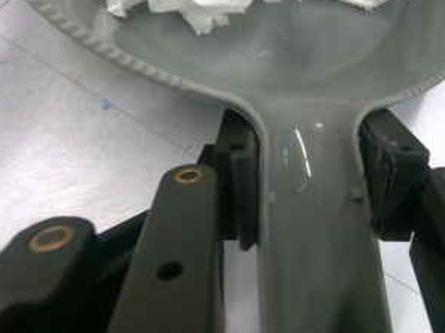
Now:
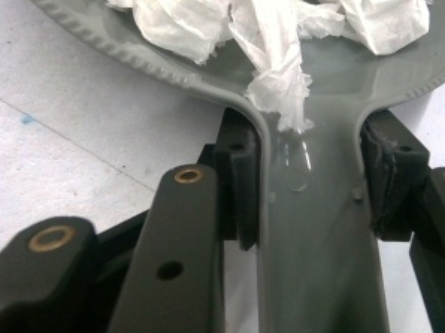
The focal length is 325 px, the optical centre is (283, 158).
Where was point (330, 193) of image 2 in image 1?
moved
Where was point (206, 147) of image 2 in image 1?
on the gripper
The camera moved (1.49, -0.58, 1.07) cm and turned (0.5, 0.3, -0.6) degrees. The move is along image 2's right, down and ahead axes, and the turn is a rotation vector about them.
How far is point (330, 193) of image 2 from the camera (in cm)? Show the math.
In image 1: it moved, so can't triangulate
Estimated depth ≈ 8.4 cm
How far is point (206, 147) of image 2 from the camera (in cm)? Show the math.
In image 1: it moves with the camera, so can't triangulate
Estimated depth ≈ 9.1 cm
